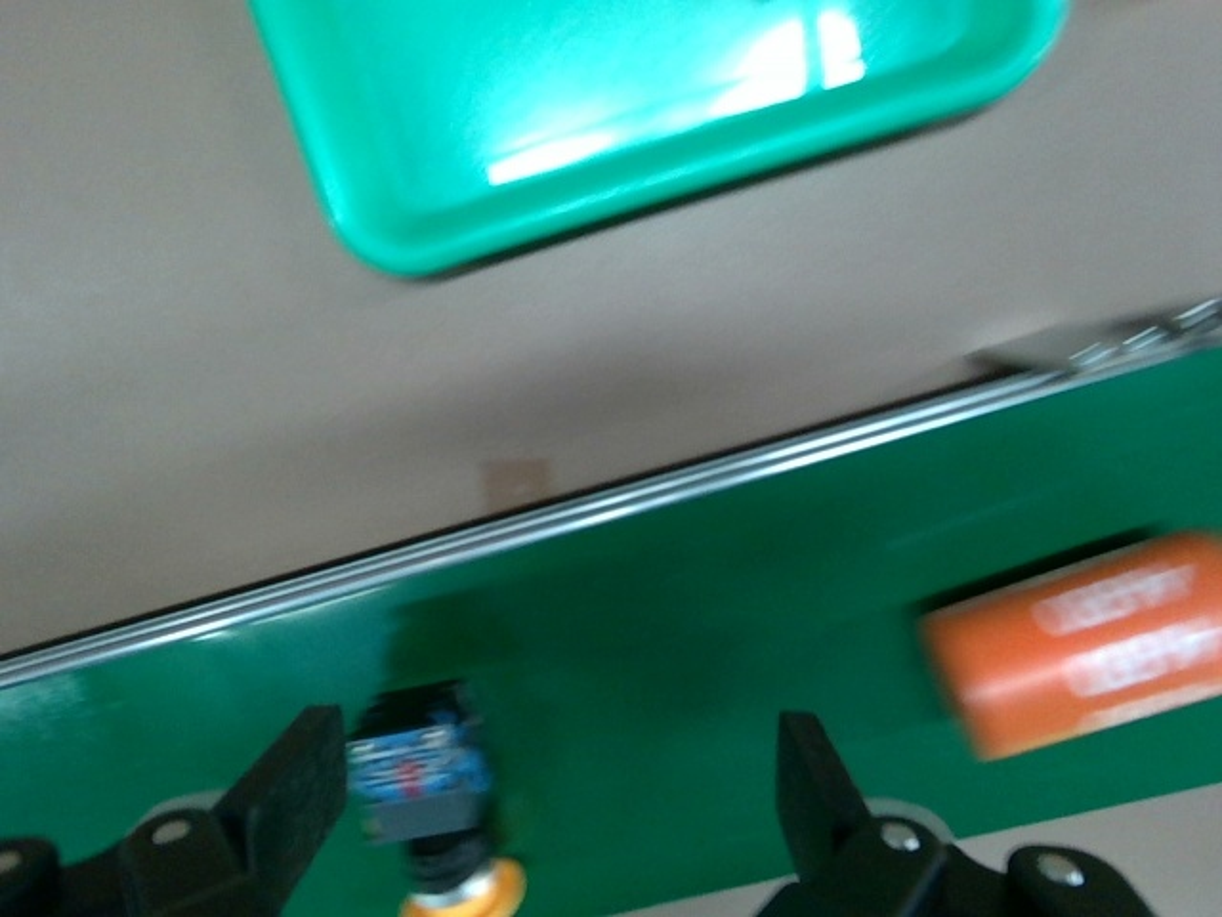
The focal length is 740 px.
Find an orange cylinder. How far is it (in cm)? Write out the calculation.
Pixel: (1079, 646)
Edge pixels: (1067, 571), (1113, 724)
Apparent span = √((1113 - 1067)² + (724 - 571)²) = 160 px
True span ≈ 4.5 cm
Depth = focal length × true span / apparent span = 740 × 4.5 / 160 = 20.8 cm
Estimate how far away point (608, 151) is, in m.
0.269
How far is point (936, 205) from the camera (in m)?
0.271
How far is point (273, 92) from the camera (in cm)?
27.0
